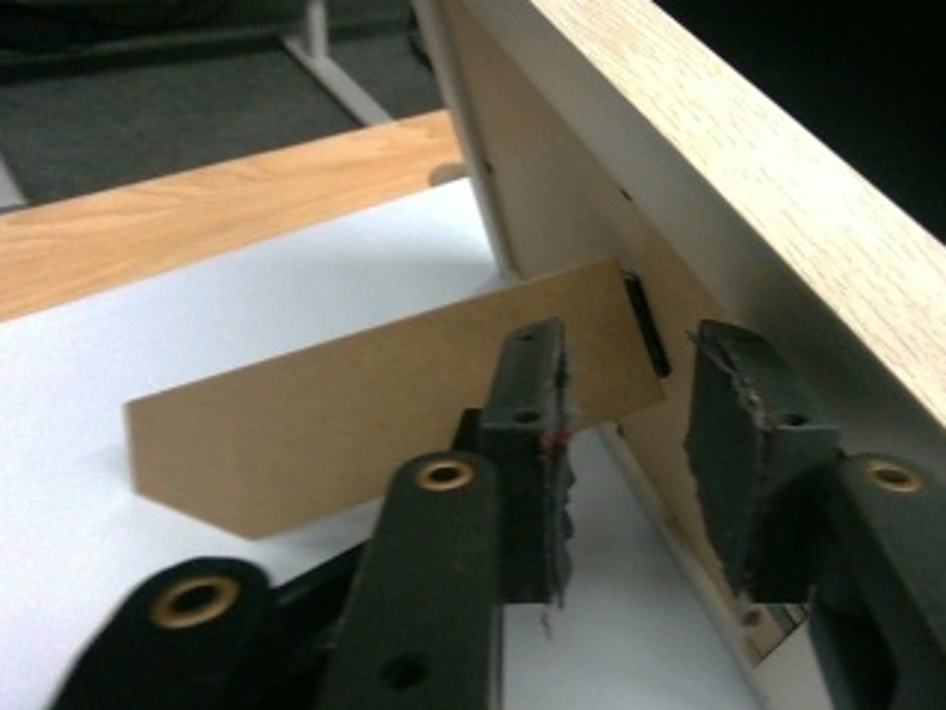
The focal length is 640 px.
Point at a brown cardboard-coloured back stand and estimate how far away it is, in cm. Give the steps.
Location: (273, 442)
Edges: (137, 487), (641, 334)
Apparent span = sqrt((641 - 137)^2 + (487 - 334)^2) = 527 px
Physical span ≈ 17.7 cm
Depth = focal length * physical span / apparent span = 640 * 17.7 / 527 = 21.5 cm
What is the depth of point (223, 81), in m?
1.565
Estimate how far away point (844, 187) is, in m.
0.112
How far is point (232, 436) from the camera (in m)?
0.206
